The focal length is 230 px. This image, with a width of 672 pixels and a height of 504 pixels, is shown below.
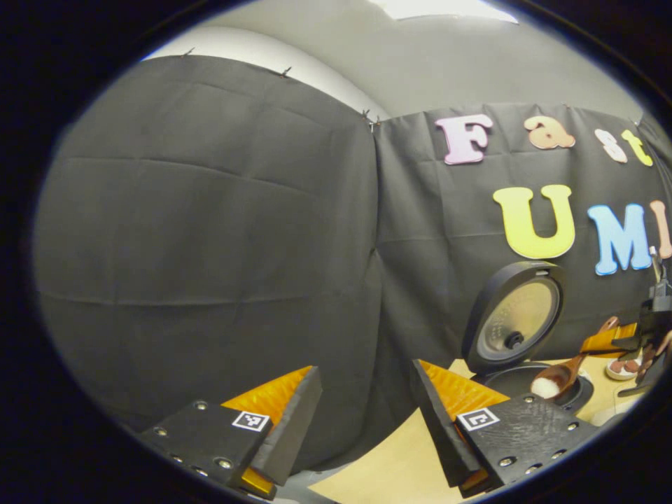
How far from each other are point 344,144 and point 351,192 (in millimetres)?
311

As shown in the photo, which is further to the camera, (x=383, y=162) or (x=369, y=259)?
(x=383, y=162)

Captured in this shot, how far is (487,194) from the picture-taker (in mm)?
794

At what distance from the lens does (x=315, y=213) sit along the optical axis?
839 mm

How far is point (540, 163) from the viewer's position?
62.2 cm

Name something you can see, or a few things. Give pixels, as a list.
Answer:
- wooden spoon (557, 378)

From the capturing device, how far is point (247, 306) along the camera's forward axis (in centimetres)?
60.1

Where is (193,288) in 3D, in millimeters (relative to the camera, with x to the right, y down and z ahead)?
(-378, 104, 495)

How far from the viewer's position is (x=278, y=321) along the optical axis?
66.1 cm

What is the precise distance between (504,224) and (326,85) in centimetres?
277.6

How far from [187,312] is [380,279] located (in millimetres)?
816

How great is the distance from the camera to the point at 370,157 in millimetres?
1161

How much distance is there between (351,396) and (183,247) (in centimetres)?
91.1

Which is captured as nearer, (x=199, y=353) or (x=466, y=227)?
(x=199, y=353)

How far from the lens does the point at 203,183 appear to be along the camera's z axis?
53.2cm

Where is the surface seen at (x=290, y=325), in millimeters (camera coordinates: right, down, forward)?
(-156, 270, 688)

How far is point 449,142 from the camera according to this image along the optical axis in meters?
0.94

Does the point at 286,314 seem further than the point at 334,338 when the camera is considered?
No
